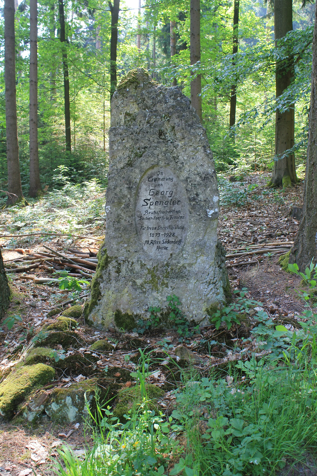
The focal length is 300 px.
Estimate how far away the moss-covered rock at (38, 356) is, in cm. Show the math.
Opposite edges: (24, 364), (51, 348)
Physical size ≈ 31.5 cm
Size in pixels = √((51 − 24)² + (364 − 348)²) = 31 px
Depth = focal length × physical size ÷ size in pixels = 300 × 31.5 ÷ 31 = 304.8 cm
